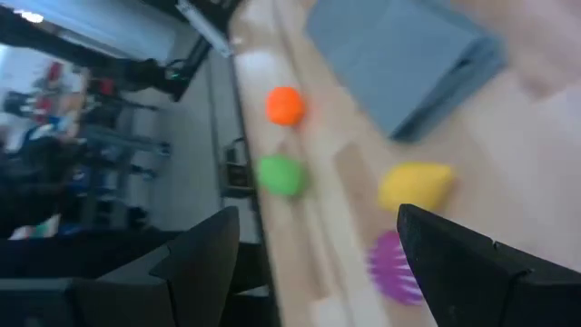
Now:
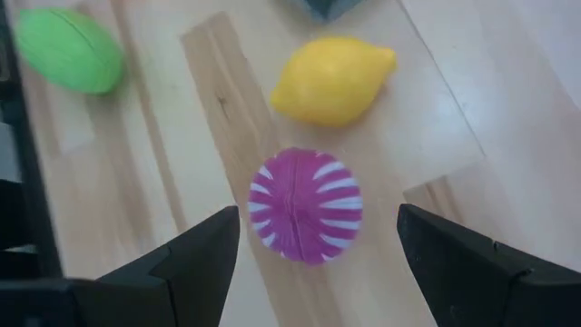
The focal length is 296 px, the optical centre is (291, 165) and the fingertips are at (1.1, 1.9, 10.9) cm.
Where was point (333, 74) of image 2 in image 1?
[406, 188]
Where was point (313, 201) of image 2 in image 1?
[394, 264]
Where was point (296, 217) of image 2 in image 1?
[390, 274]
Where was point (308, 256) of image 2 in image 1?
[401, 300]
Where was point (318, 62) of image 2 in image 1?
[397, 181]
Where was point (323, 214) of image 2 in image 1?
[402, 272]
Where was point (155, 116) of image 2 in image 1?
[322, 208]
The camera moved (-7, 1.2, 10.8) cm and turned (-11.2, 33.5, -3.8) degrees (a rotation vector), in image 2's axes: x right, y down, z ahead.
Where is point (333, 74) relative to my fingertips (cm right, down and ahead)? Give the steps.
In image 1: (406, 188)
Lens distortion: small
Corrected for the turn = (406, 188) rotated by (11.2, -33.5, 3.8) degrees = (227, 130)
Shift in x = 227 - 333 = -106 px
Pixels from centre = 227 - 291 = -64 px
Depth = (focal length × move right - pixels from centre × move ahead) / shift = (296 × (-7) - (-64) × 10.8) / (-106) = (-2072 - (-691.2)) / (-106) = -1380.8 / (-106) = 13.0 cm
Right of the camera = (x - centre x) × depth / focal length = (333 - 291) × 13.0 / 296 = 1.8 cm
Down from the camera = (y - centre y) × depth / focal length = (74 - 165) × 13.0 / 296 = -4.0 cm
From the fingertips = (right, down, depth) - fingertips = (1.8, -4.0, 13.0) - (1.1, 1.9, 10.9) = (0.7, -5.9, 2.1) cm
Between the fingers? no
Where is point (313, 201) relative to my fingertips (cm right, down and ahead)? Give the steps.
In image 1: (394, 264)
Lens distortion: small
Corrected for the turn = (394, 264) rotated by (11.2, -33.5, 3.8) degrees = (210, 201)
Shift in x = 210 - 313 = -103 px
Pixels from centre = 210 - 291 = -81 px
Depth = (focal length × move right - pixels from centre × move ahead) / shift = (296 × (-7) - (-81) × 10.8) / (-103) = (-2072 - (-874.8)) / (-103) = -1197.2 / (-103) = 11.6 cm
Right of the camera = (x - centre x) × depth / focal length = (313 - 291) × 11.6 / 296 = 0.9 cm
Down from the camera = (y - centre y) × depth / focal length = (201 - 165) × 11.6 / 296 = 1.4 cm
From the fingertips = (right, down, depth) - fingertips = (0.9, 1.4, 11.6) - (1.1, 1.9, 10.9) = (-0.2, -0.5, 0.7) cm
Between the fingers? maybe
